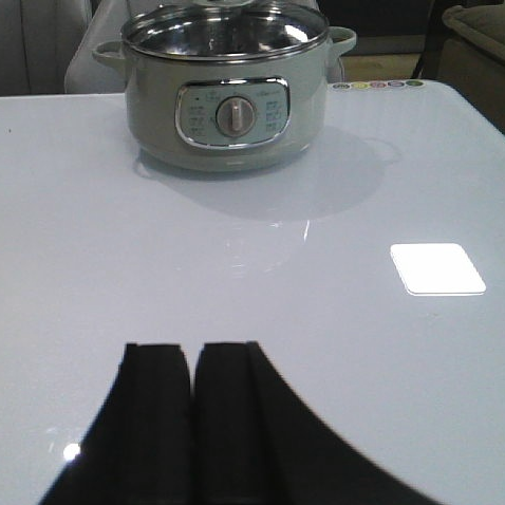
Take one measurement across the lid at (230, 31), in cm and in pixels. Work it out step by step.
Real size ≈ 23.2 cm
Edges: (122, 37), (327, 26)
Size in the image = √((327 − 122)² + (37 − 26)²) = 205 px
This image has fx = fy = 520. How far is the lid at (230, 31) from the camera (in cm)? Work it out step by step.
Depth = focal length × real size ÷ size in the image = 520 × 23.2 ÷ 205 = 58.8 cm
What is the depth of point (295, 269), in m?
0.459
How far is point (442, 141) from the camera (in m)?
0.661
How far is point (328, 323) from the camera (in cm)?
40.6
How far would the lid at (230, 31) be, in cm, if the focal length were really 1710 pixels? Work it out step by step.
Depth = focal length × real size ÷ size in the image = 1710 × 23.2 ÷ 205 = 193.5 cm
